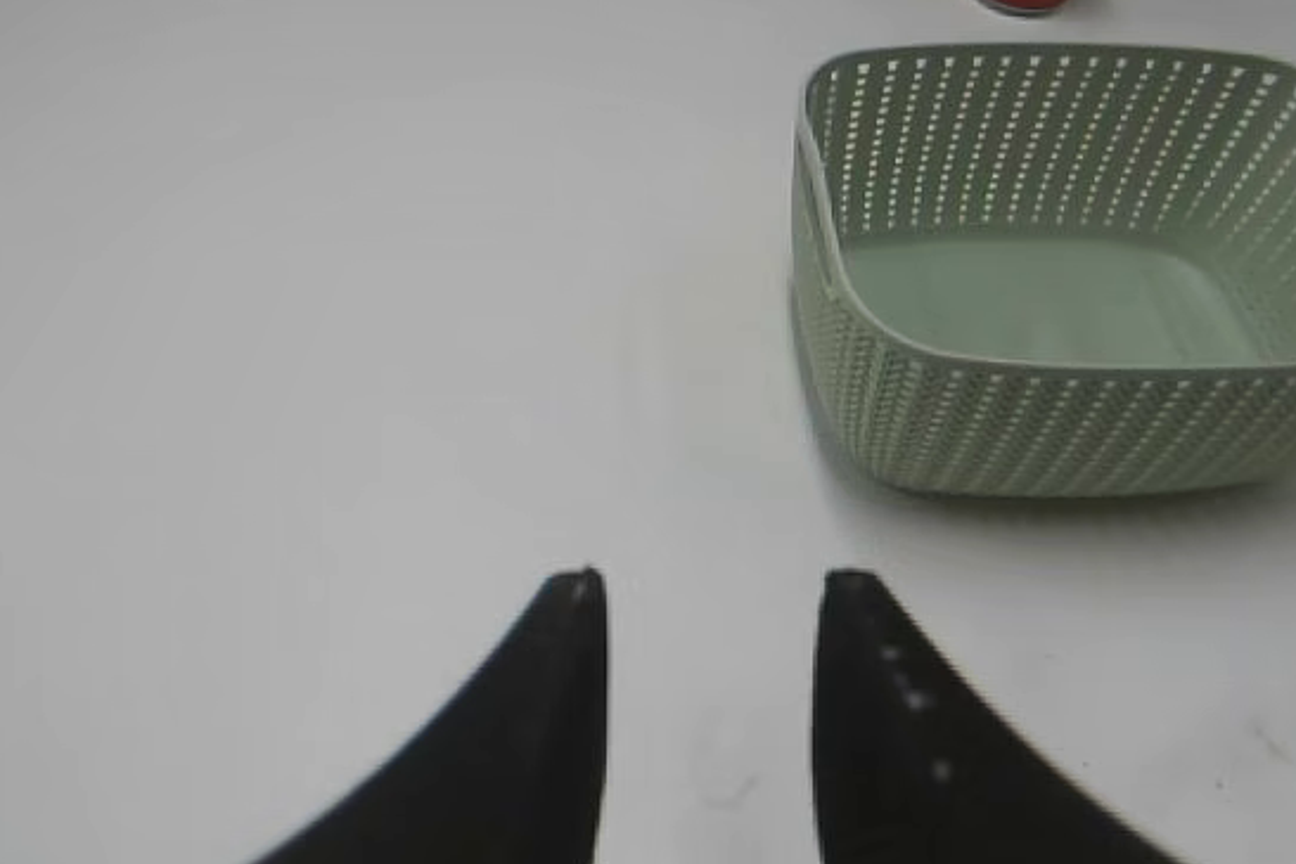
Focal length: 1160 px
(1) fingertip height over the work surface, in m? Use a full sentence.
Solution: The tool tip's height over the work surface is 0.226 m.
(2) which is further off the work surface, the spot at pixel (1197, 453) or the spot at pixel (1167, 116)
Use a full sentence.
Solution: Of the spot at pixel (1197, 453) and the spot at pixel (1167, 116), the spot at pixel (1167, 116) is higher.
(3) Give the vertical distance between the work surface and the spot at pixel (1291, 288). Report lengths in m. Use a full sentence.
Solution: The spot at pixel (1291, 288) is 0.028 m above the work surface.
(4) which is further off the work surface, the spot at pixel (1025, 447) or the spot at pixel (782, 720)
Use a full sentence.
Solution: Of the spot at pixel (1025, 447) and the spot at pixel (782, 720), the spot at pixel (1025, 447) is higher.
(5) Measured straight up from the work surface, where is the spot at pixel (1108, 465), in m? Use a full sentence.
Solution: Measured up from the work surface, the spot at pixel (1108, 465) is at 0.042 m.
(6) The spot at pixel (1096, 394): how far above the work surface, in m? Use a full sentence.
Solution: Measured up from the work surface, the spot at pixel (1096, 394) is at 0.085 m.
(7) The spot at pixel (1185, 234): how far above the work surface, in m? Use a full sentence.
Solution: The spot at pixel (1185, 234) is 0.016 m above the work surface.
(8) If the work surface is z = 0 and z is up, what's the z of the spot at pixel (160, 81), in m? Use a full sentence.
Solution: Measured up from the work surface, the spot at pixel (160, 81) is at 0.000 m.
